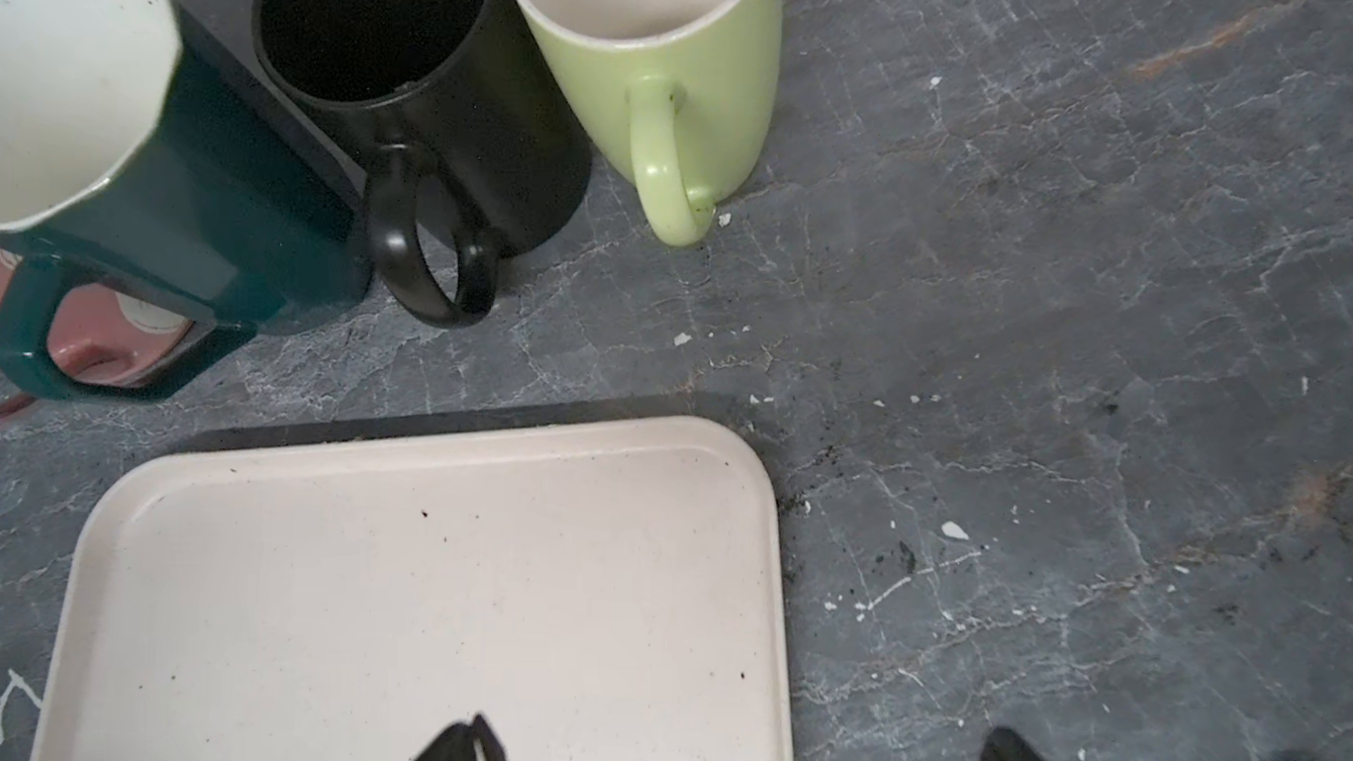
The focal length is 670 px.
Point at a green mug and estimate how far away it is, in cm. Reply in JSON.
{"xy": [95, 139], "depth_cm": 22.2}
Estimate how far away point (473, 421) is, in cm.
26.9
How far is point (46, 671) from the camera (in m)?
0.260
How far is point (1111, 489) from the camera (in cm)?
23.7
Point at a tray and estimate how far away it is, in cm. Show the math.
Pixel: (313, 601)
Opposite edges: (47, 693), (788, 693)
Apparent span = 788 - 47 = 741 px
Actual span: about 27.0 cm
Distance = focal length * actual span / apparent span = 670 * 27.0 / 741 = 24.4 cm
